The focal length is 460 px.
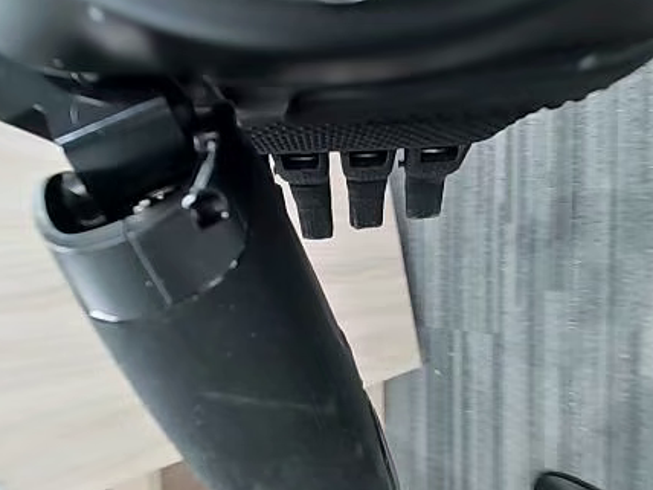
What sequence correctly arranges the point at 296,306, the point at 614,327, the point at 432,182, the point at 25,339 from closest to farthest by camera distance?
1. the point at 296,306
2. the point at 432,182
3. the point at 25,339
4. the point at 614,327

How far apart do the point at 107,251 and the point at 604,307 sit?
0.679 meters

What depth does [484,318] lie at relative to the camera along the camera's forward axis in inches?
28.17

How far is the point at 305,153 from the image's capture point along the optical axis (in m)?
0.084

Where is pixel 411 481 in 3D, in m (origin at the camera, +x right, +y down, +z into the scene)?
(0.146, 0.411, 0.778)

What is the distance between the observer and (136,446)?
1.423 ft

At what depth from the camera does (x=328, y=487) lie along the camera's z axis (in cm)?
8.5

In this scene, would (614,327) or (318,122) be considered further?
(614,327)

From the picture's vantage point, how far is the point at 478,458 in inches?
28.19

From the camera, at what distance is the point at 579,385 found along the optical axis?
0.628 metres

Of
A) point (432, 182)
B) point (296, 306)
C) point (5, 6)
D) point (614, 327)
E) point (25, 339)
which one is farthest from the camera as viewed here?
point (614, 327)

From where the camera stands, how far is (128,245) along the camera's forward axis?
59 mm

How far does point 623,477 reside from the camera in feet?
1.927

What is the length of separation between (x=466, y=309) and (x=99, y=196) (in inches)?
28.52

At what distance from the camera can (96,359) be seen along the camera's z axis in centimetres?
41.5

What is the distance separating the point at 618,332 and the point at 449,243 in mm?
259

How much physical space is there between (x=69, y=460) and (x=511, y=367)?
588mm

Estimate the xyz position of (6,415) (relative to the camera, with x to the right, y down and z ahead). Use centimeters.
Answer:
(-26.2, 14.0, 36.1)

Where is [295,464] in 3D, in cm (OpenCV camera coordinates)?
(-0.6, 3.9, 8.0)

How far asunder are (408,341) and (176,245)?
2.512 ft

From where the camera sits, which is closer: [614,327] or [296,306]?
[296,306]

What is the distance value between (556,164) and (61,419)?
0.659m
